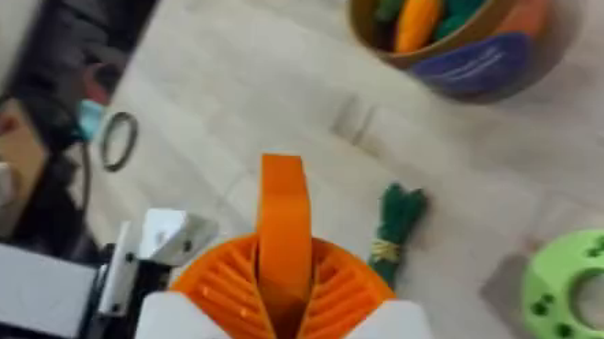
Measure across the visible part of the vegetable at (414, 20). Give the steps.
Physical size ≈ 2.9 cm
Endpoints: (401, 14), (434, 31)
Size in pixels = sqrt((434 - 401)^2 + (31 - 14)^2) = 37 px
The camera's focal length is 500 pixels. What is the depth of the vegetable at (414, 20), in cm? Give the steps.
Distance from the camera = focal length * physical size / size in pixels = 500 * 2.9 / 37 = 39.2 cm
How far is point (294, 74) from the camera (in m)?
0.592
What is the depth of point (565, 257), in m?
0.324
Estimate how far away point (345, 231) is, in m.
0.479
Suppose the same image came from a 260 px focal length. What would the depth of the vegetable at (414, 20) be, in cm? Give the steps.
Distance from the camera = focal length * physical size / size in pixels = 260 * 2.9 / 37 = 20.4 cm
